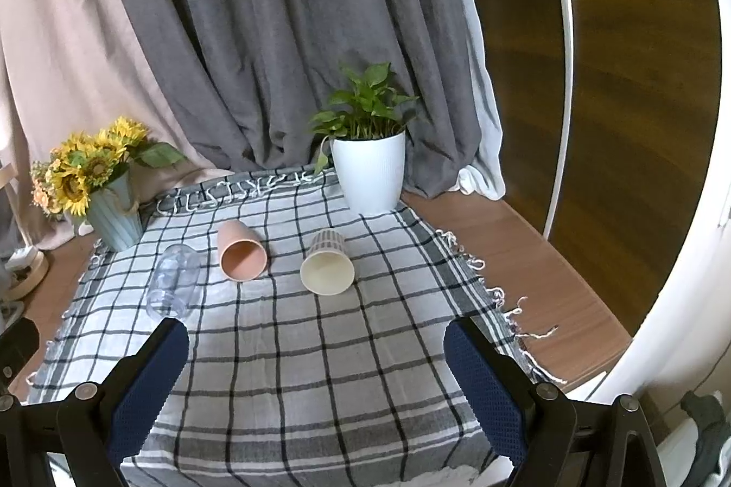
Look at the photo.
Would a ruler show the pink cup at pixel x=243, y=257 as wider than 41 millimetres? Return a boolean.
True

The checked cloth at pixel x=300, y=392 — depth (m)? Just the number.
0.343

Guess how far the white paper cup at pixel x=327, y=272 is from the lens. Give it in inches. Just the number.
18.0

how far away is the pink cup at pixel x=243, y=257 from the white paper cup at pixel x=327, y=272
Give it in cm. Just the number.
15.5

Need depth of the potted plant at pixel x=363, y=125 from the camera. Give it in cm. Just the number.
57.3

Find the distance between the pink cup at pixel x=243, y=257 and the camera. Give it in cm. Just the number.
53.5

